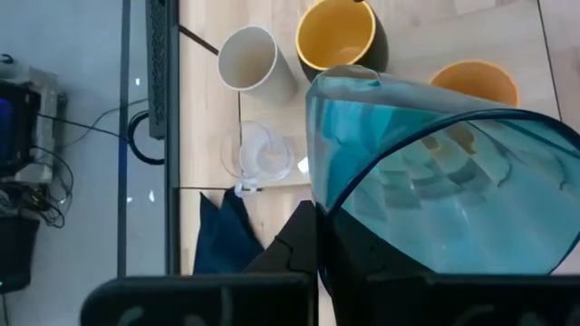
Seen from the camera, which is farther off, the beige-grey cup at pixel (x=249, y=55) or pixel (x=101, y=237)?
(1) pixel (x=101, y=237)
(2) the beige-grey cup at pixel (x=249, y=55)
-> 1
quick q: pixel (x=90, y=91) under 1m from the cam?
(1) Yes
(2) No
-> 2
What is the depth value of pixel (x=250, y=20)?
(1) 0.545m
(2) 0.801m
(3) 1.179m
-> 1
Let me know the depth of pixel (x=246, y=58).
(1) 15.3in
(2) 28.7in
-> 1
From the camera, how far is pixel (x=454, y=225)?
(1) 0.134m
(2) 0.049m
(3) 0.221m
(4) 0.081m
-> 1
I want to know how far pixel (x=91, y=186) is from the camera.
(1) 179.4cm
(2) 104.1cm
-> 1
